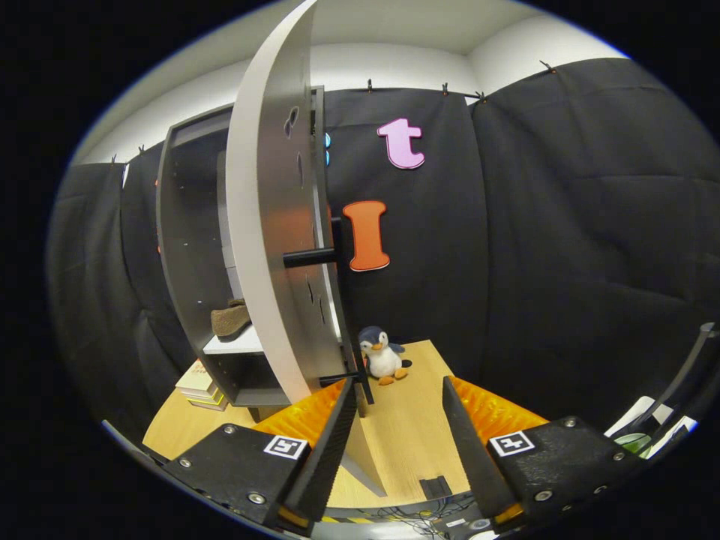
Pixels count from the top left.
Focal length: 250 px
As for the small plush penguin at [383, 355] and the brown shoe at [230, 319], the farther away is the small plush penguin.
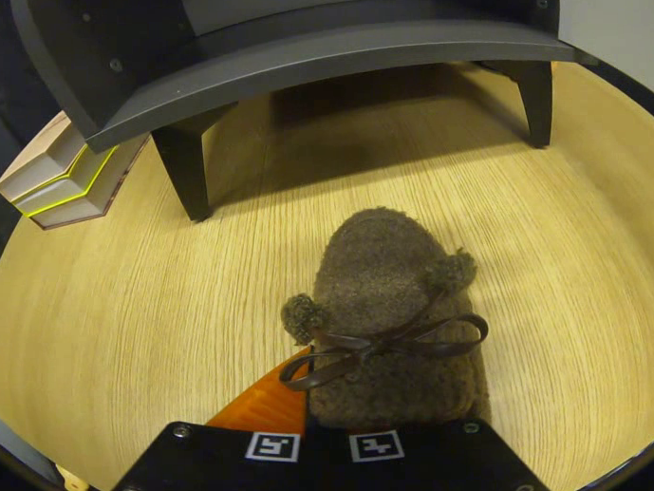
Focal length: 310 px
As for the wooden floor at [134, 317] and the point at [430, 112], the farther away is the point at [430, 112].
